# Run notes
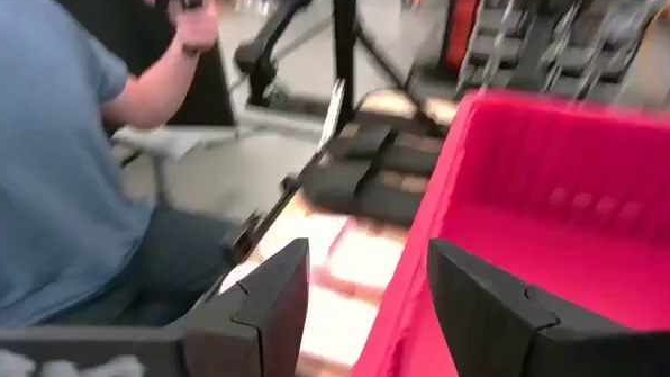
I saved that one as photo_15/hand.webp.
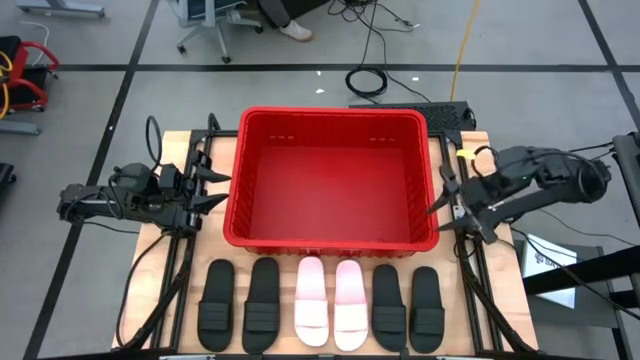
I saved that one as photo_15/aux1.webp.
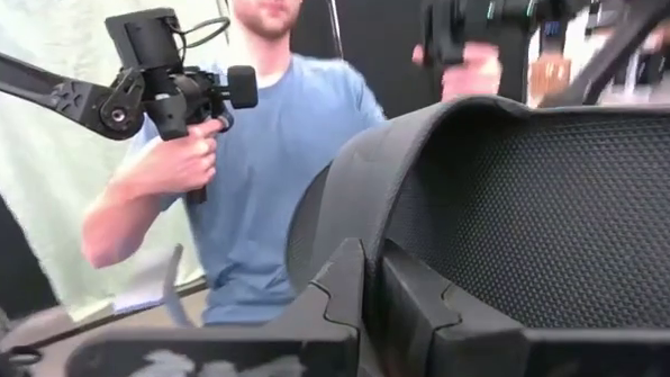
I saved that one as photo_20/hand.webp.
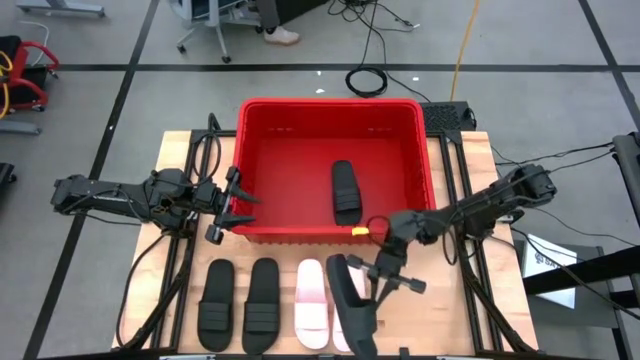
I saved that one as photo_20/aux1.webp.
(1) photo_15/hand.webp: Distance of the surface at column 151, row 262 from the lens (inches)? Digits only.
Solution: 31.3
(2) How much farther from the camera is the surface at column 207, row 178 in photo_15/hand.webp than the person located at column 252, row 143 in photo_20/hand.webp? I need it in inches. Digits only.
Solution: 54.5
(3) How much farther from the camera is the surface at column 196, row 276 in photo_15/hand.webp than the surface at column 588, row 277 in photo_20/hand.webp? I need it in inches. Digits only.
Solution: 25.9
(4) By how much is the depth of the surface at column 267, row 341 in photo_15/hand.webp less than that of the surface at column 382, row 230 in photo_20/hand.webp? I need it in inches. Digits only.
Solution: 1.3
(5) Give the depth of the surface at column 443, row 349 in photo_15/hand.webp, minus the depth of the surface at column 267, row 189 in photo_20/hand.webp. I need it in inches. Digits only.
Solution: -8.1
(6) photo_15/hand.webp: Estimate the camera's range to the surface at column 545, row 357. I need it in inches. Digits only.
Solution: 2.2
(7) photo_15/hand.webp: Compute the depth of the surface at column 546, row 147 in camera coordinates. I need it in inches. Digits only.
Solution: 21.1
